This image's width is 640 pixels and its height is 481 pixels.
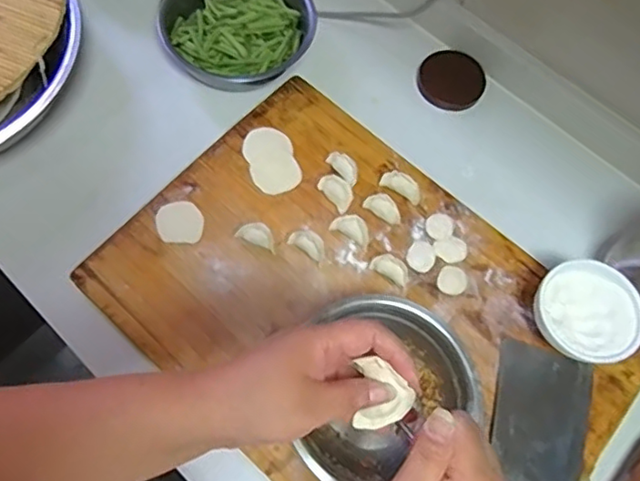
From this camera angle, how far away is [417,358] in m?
0.603

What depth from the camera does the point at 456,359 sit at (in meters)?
0.561

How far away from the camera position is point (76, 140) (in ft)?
2.184

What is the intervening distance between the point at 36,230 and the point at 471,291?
48.3cm

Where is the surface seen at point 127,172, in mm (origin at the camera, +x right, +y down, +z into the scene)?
(-226, -80, 667)

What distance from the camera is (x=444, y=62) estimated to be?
76.6 cm

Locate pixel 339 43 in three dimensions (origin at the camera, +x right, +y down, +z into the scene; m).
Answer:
(0.021, -0.251, 0.745)

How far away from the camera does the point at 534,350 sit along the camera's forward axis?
2.101ft

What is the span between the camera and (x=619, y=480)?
0.620 m

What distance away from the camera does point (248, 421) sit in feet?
1.082

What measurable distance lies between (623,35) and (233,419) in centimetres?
82.7

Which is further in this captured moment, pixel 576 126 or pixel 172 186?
pixel 576 126

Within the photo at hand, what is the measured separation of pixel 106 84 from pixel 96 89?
0.013 m

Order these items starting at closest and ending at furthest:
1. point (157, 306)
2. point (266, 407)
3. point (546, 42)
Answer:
point (266, 407) < point (157, 306) < point (546, 42)

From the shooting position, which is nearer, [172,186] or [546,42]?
[172,186]

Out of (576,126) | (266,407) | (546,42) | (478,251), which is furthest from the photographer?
(546,42)

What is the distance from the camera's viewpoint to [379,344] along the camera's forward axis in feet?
1.200

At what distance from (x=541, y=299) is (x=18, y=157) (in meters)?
0.589

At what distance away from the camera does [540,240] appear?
0.703 metres

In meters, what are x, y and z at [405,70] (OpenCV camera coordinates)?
(0.106, -0.218, 0.762)

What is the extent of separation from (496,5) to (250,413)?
32.09 inches

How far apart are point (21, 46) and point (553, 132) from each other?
24.57 inches
